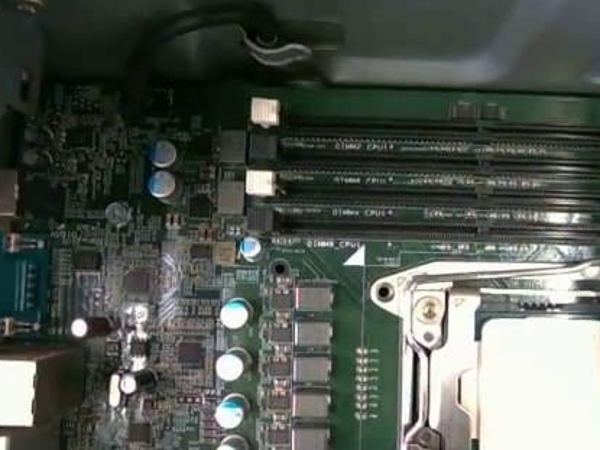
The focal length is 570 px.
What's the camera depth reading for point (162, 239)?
17.9 cm
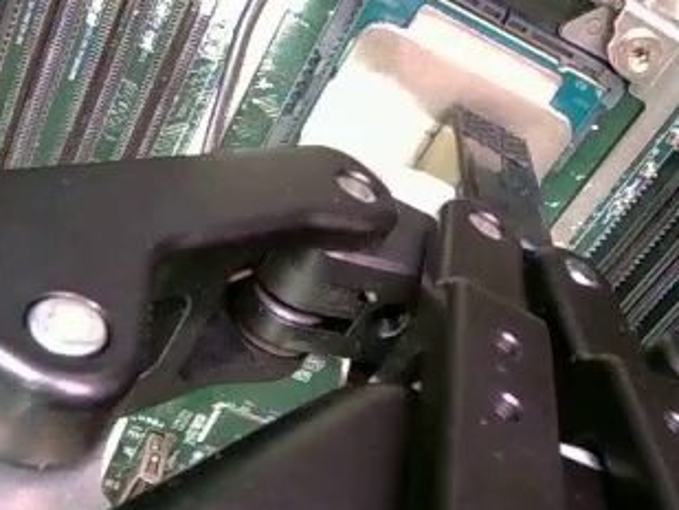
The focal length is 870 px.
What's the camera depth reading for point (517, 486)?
7.3 cm
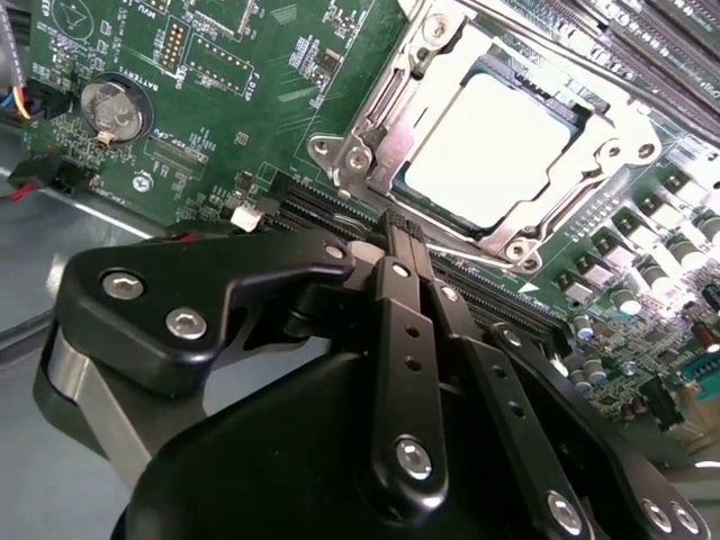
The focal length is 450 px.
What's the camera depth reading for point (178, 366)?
6.7 cm
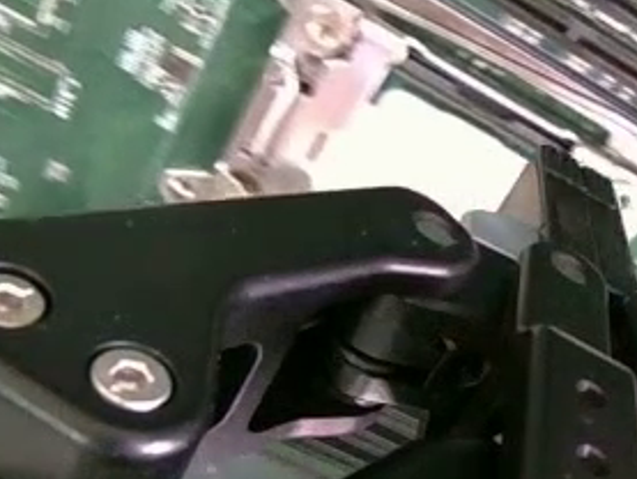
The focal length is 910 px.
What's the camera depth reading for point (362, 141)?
18.6 cm
